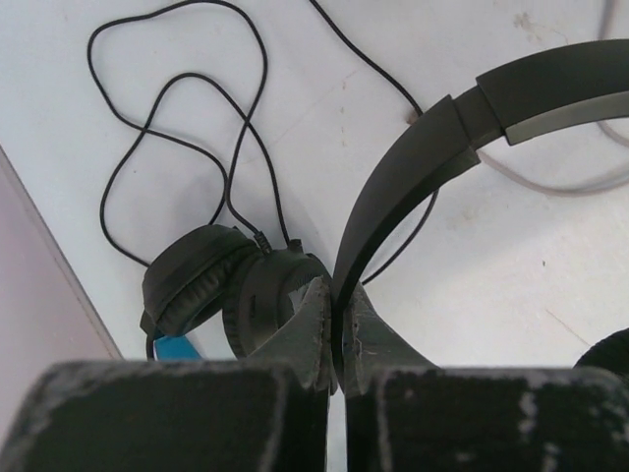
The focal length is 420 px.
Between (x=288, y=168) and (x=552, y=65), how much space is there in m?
0.30

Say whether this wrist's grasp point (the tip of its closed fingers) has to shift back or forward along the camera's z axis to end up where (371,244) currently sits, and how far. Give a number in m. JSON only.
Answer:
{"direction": "back", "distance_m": 0.053}

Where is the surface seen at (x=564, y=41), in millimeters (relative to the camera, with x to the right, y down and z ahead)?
(173, -134, 278)

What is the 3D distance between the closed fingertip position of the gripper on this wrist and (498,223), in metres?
0.21

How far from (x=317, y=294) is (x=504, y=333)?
26.0 cm

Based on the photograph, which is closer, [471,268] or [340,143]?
[471,268]

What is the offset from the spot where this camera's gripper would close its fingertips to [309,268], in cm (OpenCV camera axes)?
(-1.2, 0.7, 17.4)

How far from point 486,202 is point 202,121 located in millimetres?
259

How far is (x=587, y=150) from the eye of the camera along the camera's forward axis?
0.930 feet

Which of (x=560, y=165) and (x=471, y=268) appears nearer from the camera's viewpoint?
(x=560, y=165)

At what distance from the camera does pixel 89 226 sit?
470 mm

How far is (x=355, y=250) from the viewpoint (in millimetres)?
101

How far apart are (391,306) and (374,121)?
154 millimetres

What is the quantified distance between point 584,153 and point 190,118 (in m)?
0.33

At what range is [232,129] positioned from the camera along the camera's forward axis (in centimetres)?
38.5

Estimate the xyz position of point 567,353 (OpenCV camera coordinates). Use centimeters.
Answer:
(19.6, 9.1, 31.1)

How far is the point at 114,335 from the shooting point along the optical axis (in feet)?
1.59

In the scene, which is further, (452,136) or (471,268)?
(471,268)

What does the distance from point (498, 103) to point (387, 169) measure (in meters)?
0.03

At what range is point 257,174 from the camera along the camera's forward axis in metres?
0.38

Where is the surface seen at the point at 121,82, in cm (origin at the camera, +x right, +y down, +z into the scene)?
(-18.6, -14.9, 42.1)

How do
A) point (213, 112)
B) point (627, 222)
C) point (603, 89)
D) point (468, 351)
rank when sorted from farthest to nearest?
point (213, 112), point (468, 351), point (627, 222), point (603, 89)

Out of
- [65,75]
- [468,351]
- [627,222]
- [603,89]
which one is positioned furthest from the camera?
[65,75]

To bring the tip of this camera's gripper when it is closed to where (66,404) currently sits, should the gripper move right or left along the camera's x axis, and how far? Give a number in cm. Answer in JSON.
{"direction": "left", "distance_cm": 2.8}

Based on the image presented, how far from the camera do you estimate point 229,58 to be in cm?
37.4

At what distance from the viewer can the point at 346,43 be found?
0.33 metres

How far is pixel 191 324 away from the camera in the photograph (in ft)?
1.11
